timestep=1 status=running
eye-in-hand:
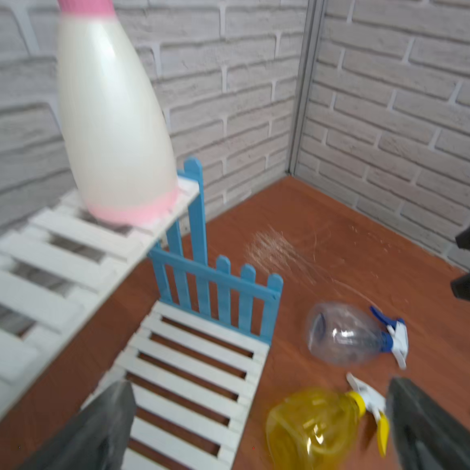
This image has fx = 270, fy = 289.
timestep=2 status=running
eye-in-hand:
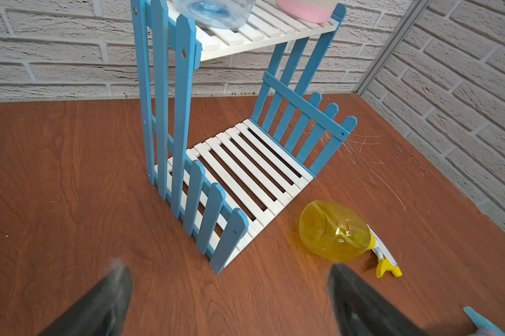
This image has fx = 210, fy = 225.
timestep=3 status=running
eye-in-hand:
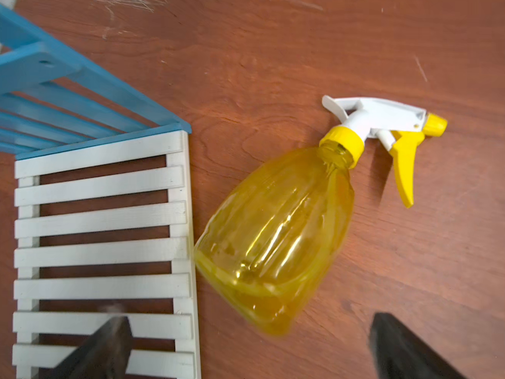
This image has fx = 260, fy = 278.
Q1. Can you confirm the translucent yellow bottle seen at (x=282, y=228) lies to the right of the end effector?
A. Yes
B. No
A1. A. Yes

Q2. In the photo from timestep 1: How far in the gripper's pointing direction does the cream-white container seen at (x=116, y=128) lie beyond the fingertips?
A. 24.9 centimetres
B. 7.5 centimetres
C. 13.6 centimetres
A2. C. 13.6 centimetres

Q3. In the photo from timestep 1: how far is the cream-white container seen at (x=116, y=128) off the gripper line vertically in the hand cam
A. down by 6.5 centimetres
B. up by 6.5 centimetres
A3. B. up by 6.5 centimetres

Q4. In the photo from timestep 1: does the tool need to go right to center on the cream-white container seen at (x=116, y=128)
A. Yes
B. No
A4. B. No

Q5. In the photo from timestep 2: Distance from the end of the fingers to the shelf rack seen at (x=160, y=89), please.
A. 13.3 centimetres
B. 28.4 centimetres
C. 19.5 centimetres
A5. C. 19.5 centimetres

